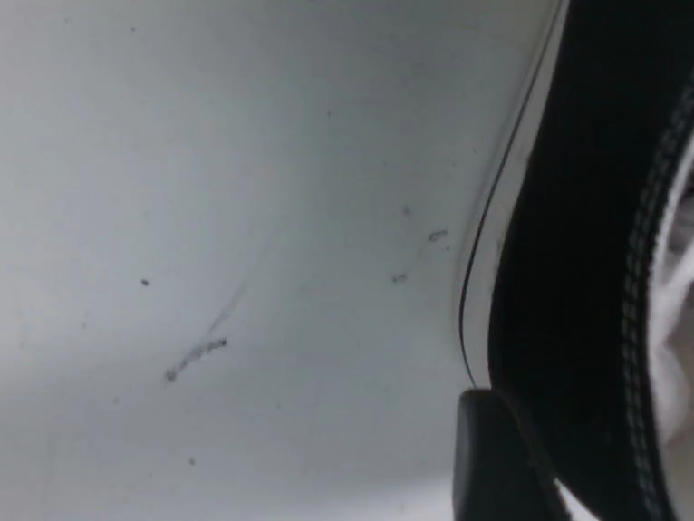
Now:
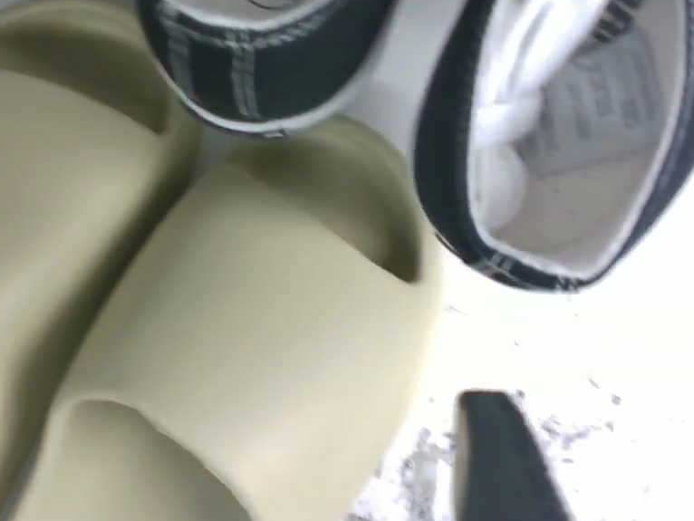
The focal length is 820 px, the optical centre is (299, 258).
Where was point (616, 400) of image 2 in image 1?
out of view
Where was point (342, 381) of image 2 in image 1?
out of view
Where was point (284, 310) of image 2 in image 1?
out of view
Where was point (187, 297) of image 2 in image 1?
out of view
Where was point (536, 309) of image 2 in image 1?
out of view
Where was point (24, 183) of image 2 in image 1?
out of view
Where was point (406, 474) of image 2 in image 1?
out of view
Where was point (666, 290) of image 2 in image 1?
out of view
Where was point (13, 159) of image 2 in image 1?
out of view
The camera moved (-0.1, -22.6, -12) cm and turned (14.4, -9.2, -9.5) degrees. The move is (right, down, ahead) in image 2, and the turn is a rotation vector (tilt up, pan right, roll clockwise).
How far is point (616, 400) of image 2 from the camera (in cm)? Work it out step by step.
In image 1: out of view, so can't triangulate
Depth by eye ≈ 30.4 cm
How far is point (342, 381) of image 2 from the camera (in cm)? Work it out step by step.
In image 1: out of view, so can't triangulate
Depth by eye ≈ 25.7 cm
